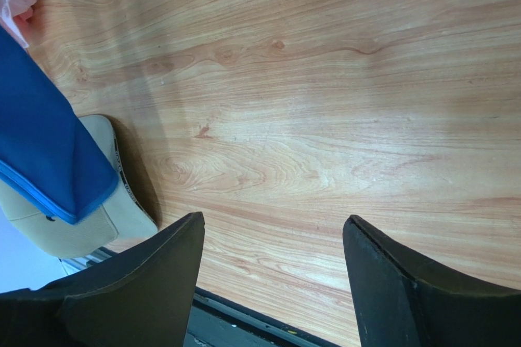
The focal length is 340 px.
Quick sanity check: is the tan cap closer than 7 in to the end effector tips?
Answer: No
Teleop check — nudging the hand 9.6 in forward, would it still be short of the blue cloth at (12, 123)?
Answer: No
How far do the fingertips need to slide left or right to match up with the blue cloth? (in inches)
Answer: 7.9 in left
